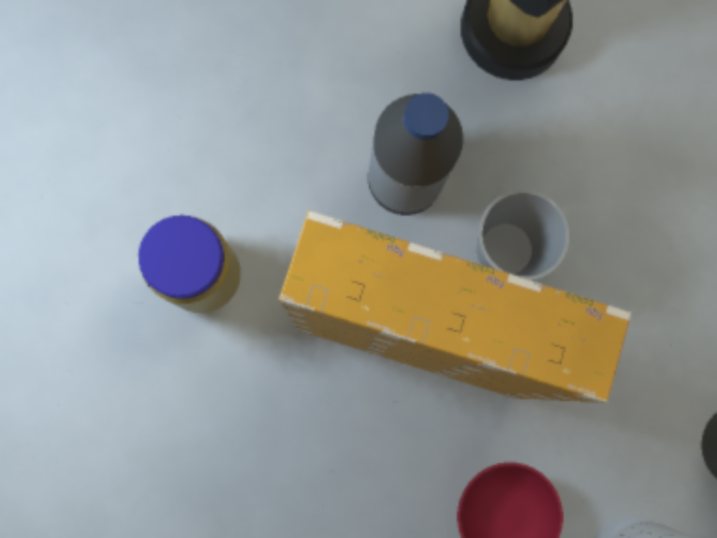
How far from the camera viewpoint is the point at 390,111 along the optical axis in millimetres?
694

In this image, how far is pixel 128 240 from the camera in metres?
0.83

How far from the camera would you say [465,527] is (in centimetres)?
78.8

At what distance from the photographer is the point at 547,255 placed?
2.578 feet

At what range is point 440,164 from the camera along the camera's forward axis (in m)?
0.69
